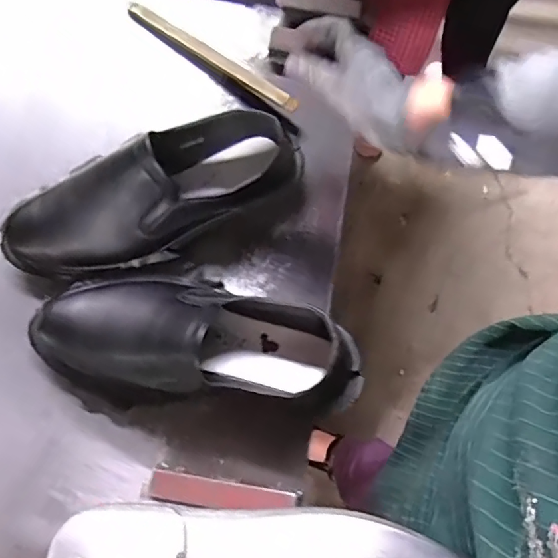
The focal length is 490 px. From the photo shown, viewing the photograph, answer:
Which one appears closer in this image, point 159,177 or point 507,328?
point 159,177

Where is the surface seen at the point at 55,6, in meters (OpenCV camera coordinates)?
(-0.284, -0.346, 0.627)

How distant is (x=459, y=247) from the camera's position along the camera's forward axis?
133.1 cm

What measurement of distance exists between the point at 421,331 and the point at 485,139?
1.03 m

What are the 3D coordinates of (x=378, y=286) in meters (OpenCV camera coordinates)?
(0.263, 0.019, 1.315)

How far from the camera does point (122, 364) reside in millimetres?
458

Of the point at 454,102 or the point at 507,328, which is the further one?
the point at 507,328

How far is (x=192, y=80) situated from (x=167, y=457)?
425 millimetres

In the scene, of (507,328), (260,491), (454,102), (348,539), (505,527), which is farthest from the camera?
(507,328)

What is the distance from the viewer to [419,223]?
1.30m

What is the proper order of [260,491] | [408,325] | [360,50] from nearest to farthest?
[360,50] < [260,491] < [408,325]

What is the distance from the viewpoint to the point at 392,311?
4.312 ft

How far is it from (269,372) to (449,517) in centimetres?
20.0

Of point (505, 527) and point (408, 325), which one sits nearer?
point (505, 527)

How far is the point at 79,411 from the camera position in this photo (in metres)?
0.50

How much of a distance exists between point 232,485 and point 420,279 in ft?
3.34

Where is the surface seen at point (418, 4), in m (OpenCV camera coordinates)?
(0.225, -0.445, 0.799)

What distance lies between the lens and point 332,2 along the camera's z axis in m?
0.58

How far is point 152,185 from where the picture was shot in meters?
0.46

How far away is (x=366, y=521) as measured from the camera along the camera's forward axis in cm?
31.3

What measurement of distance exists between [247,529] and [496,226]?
1.17 meters

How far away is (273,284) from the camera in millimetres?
538

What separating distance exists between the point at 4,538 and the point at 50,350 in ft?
0.59
